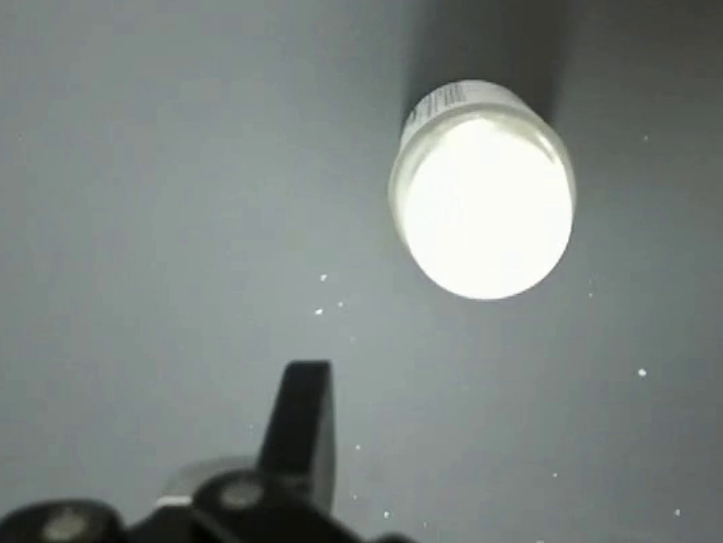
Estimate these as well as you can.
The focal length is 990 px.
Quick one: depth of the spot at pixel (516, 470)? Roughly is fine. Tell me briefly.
0.38 metres.
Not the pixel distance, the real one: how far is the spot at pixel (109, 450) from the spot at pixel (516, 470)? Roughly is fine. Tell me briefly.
Around 0.16 metres.
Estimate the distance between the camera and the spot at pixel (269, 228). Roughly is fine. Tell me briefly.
It's 0.36 metres away.
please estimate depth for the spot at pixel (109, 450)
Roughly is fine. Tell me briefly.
0.38 metres.
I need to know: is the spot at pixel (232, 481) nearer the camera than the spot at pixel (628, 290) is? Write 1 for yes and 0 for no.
1
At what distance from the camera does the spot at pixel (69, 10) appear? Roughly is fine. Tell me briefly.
Around 0.34 metres.
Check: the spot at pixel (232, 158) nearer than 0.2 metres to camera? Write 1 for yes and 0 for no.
0
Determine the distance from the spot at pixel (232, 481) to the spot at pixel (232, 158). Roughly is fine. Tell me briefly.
Estimated: 0.25 metres.
